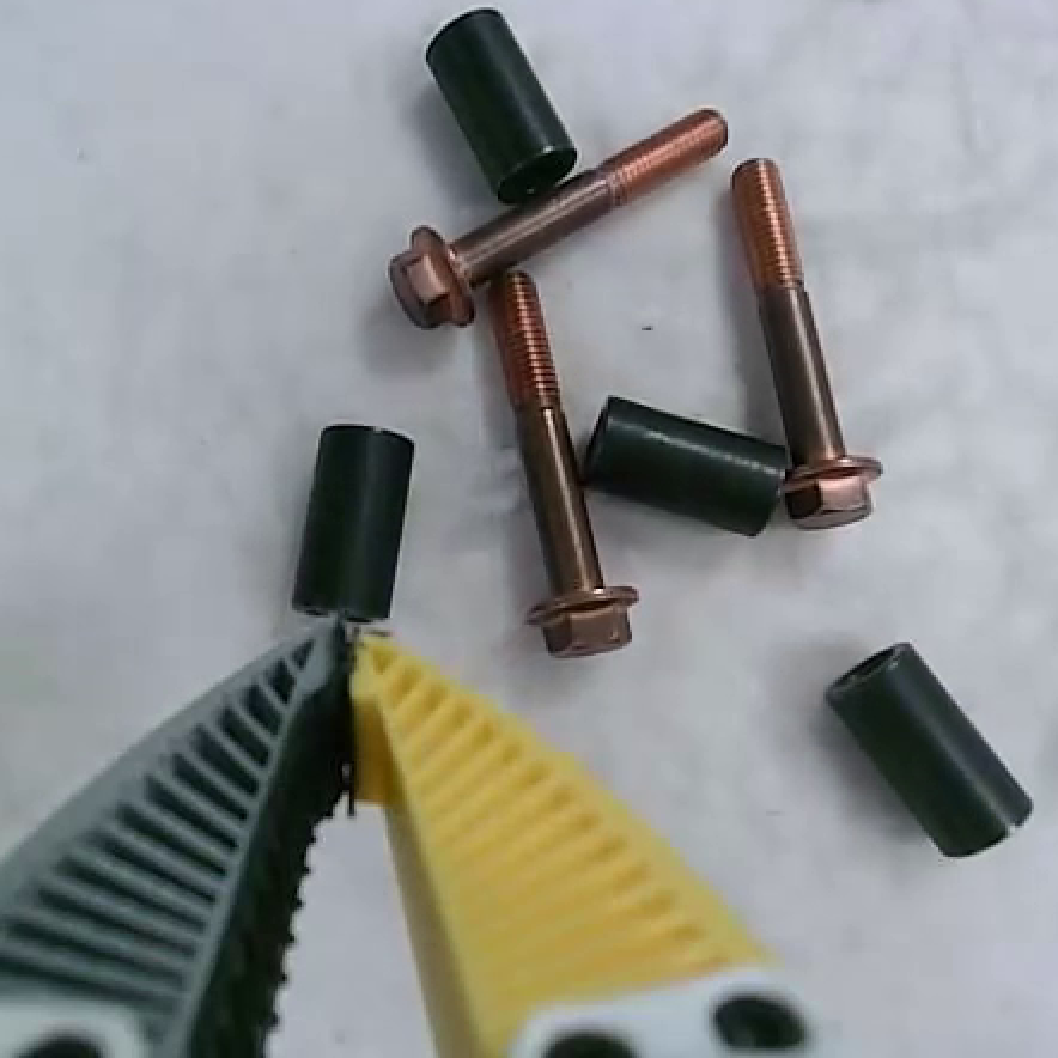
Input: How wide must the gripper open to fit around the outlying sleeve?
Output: 1.8 centimetres
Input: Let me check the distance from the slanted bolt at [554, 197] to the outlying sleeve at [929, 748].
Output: 12.1 centimetres
